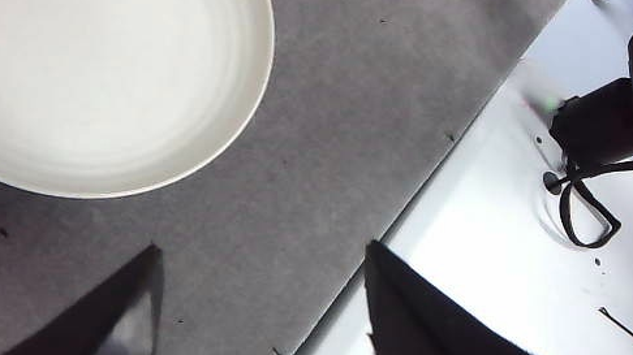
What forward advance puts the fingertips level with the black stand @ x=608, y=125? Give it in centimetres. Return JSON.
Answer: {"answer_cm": 33.4}
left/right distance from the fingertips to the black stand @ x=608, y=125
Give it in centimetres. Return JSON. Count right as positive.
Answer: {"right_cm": 27.0}
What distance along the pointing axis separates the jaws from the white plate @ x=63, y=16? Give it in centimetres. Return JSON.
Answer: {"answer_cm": 23.1}
